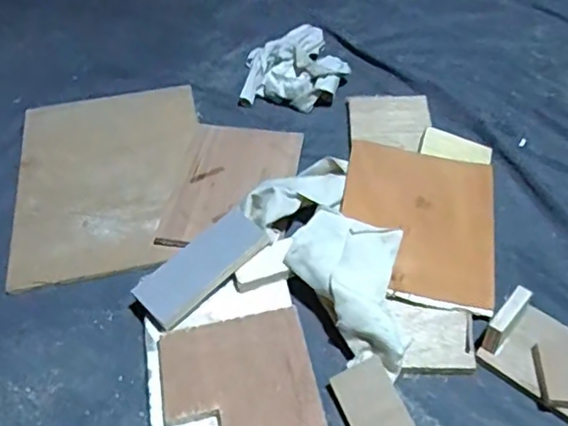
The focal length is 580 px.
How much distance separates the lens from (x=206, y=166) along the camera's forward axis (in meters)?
0.74

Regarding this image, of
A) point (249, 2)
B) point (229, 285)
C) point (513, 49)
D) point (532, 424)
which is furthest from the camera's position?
point (249, 2)

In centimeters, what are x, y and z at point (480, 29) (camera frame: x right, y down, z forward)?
(31.9, -29.9, 94.4)

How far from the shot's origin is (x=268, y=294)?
24.62 inches

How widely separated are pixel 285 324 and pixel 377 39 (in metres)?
0.56

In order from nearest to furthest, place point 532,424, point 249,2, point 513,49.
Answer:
point 532,424 → point 513,49 → point 249,2

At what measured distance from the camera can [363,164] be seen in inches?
27.41

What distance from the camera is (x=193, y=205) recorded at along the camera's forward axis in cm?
70.7

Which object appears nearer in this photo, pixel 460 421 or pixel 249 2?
pixel 460 421

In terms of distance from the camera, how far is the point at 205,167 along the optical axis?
0.74 metres

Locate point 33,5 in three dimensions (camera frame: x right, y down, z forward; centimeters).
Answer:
(-46.6, -38.6, 107.8)

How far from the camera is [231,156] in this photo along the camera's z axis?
2.485ft

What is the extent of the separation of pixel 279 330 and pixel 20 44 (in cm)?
71.7

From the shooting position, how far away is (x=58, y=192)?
73.6 cm

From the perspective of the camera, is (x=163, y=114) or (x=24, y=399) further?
(x=163, y=114)

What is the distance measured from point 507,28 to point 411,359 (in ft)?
2.06

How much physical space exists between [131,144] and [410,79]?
41.7 centimetres

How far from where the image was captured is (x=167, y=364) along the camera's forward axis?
0.56m

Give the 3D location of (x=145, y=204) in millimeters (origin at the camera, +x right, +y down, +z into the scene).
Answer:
(-173, -10, 726)

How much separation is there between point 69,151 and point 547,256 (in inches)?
24.29

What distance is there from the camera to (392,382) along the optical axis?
54.9cm

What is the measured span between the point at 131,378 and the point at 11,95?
0.53m
